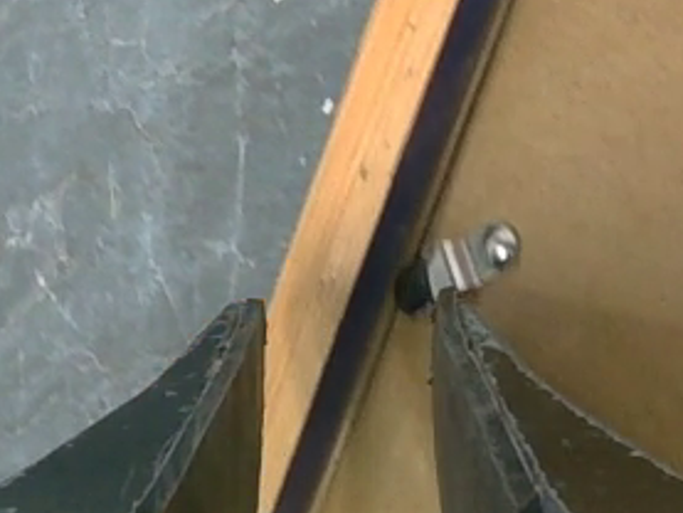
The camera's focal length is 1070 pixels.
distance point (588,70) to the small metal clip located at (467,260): 3.2 cm
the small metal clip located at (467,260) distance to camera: 15.7 cm
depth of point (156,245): 22.0 cm
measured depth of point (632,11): 14.2 cm
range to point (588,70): 14.6 cm
